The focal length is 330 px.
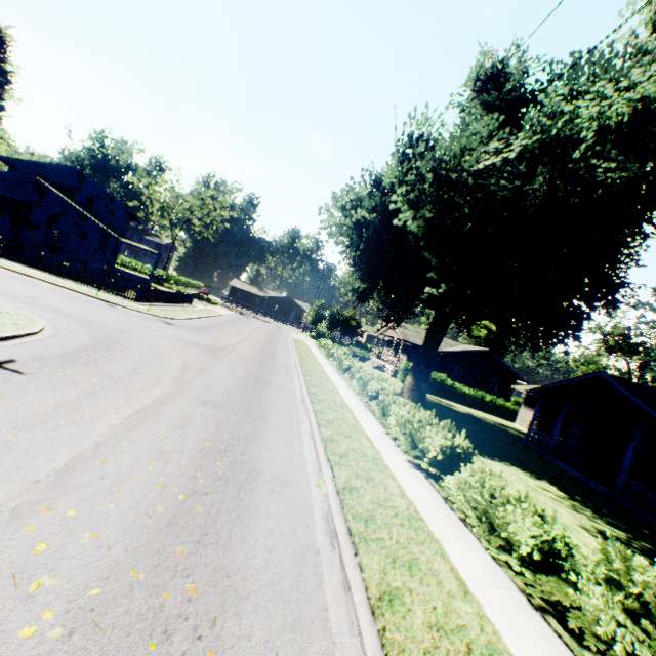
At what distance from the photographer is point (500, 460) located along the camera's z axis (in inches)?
597

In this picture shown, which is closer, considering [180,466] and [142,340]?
[180,466]

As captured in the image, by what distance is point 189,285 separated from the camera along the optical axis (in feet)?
260

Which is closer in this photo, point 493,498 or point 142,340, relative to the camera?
point 493,498

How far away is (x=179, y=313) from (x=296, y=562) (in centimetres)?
2540

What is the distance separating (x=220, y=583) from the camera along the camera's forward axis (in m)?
3.85

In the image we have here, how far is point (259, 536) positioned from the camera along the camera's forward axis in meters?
4.84

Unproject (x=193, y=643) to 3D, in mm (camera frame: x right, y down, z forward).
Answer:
(-1283, 2999, 3121)

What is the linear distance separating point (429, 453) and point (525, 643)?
526 cm

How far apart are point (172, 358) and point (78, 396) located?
18.7ft

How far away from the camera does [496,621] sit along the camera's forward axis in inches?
184

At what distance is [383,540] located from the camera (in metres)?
5.63

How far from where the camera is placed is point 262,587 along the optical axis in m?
4.00

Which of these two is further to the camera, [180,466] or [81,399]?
[81,399]

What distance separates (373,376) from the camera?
18.9 m

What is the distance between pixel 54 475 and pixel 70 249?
31.7 meters

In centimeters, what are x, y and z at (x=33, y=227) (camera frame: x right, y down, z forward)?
(-2450, -839, 2727)

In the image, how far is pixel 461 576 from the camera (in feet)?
17.7

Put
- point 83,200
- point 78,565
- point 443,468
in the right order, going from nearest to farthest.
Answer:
1. point 78,565
2. point 443,468
3. point 83,200

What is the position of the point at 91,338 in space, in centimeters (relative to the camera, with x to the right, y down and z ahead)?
(-833, 38, 1156)

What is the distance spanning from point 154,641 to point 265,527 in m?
2.17

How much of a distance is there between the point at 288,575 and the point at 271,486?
206 centimetres

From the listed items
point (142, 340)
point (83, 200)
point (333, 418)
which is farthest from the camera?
point (83, 200)
